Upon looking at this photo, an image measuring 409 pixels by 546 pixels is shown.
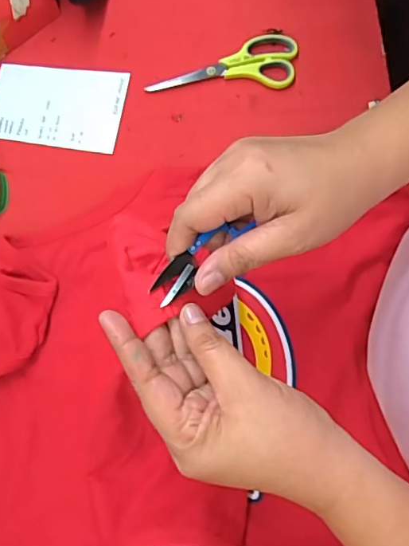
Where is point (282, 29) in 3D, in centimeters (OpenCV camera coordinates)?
(9.4, -30.5, 61.7)

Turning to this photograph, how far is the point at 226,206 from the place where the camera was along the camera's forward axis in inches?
11.45

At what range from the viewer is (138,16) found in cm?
61.5

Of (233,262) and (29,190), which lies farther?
(29,190)

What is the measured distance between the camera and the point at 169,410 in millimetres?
276

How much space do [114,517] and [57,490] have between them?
81 mm

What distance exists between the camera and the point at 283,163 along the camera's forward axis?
29.0 centimetres

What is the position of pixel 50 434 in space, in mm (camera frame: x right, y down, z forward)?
(-157, 160, 495)

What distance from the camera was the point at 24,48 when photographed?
0.605 m

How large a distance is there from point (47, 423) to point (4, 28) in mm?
460

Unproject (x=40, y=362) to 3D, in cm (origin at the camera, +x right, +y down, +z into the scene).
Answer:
(-17.2, 9.0, 50.4)

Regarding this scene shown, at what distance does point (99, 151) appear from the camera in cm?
57.6

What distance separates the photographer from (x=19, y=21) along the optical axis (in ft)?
1.909

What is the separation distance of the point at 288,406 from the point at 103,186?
37.8 cm

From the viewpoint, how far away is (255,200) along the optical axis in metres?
0.291

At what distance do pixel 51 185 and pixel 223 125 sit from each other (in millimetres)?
219

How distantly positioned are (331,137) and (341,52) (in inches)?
14.03

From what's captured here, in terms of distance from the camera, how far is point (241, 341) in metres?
0.514

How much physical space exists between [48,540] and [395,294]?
0.382 m
